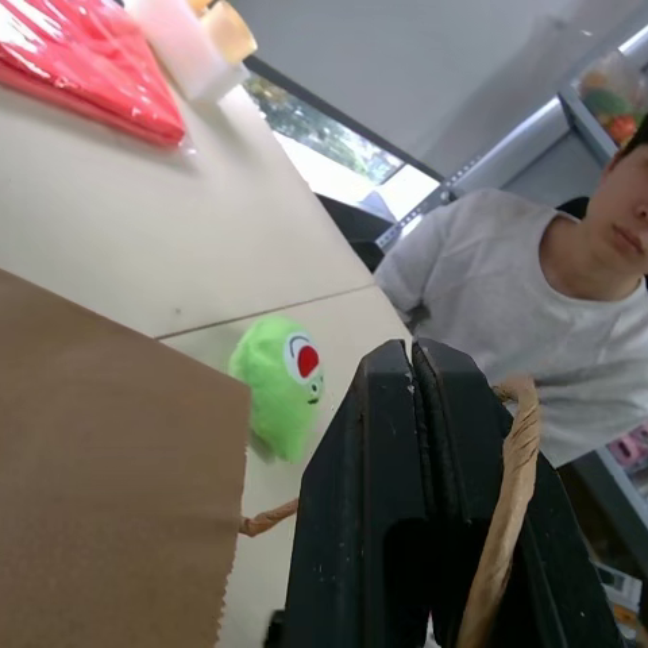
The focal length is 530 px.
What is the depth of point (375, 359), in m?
0.084
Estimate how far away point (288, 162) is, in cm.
70.5
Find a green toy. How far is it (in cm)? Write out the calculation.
Position in the image: (276, 358)
Edges: (257, 322), (306, 442)
Apparent span = sqrt((306 - 257)**2 + (442 - 322)**2) = 130 px
Actual span ~ 8.8 cm
Distance = focal length * actual span / apparent span = 530 * 8.8 / 130 = 35.9 cm
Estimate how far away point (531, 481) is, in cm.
6.0
